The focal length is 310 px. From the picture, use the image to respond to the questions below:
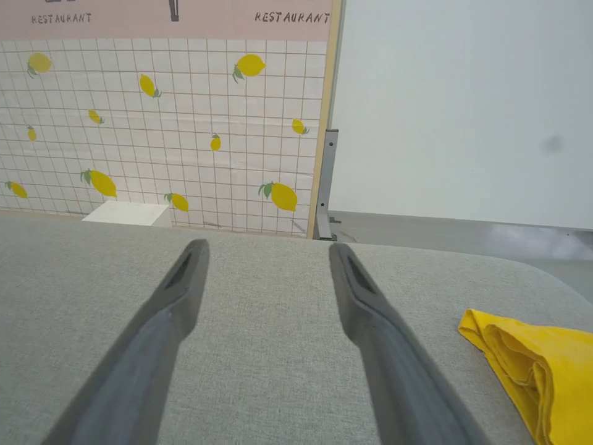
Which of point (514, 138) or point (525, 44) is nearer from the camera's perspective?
point (525, 44)

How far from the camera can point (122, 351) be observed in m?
0.060

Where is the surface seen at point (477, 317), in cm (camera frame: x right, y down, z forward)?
(16.5, 8.7, 30.0)

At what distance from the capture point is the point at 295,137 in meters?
0.836

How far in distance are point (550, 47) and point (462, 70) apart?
0.227 metres

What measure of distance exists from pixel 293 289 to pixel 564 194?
1.164 metres

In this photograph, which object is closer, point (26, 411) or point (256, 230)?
point (26, 411)

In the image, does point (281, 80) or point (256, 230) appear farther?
point (256, 230)

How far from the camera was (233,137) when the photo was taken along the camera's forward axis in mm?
839

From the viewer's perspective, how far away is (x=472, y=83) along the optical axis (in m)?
0.921

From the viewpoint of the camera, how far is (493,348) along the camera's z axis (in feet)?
0.928

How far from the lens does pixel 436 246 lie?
118.9 cm

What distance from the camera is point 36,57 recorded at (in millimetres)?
733

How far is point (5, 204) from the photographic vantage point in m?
0.970

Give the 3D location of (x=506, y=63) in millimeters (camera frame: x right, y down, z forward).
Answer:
(580, -439, 896)

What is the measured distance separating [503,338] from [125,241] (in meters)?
0.428

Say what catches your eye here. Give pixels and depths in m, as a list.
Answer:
- white wall (492,105): 0.950 m
- garment (573,377): 0.223 m

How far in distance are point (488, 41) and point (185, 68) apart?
81.8cm
